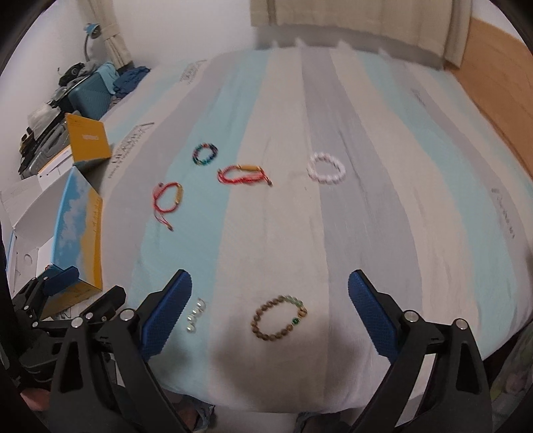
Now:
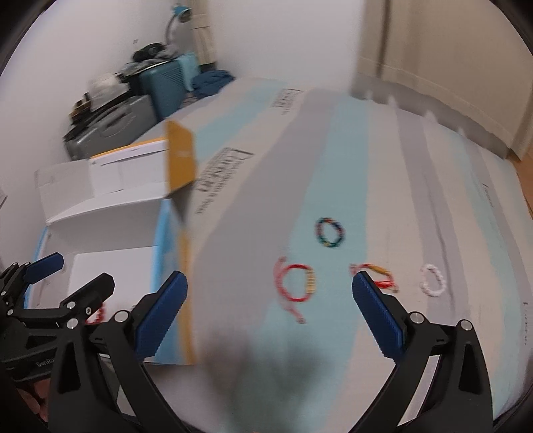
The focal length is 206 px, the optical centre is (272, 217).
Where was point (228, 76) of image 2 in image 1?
[143, 70]
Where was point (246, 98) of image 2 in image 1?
[158, 83]
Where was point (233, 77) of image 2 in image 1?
[149, 70]
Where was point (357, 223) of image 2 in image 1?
[232, 139]
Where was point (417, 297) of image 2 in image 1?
[302, 184]
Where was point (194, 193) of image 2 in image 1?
[108, 166]
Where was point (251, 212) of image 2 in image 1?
[144, 162]
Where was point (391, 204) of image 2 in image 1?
[276, 117]
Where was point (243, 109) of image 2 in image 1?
[154, 92]
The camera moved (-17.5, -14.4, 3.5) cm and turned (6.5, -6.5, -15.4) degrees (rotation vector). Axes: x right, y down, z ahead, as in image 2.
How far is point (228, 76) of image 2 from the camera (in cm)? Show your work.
In image 1: (143, 70)
Lens distortion: too large to triangulate
Estimated depth ≈ 96.6 cm
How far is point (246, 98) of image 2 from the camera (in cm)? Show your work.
In image 1: (158, 83)
Lens distortion: too large to triangulate
Estimated depth ≈ 85.6 cm
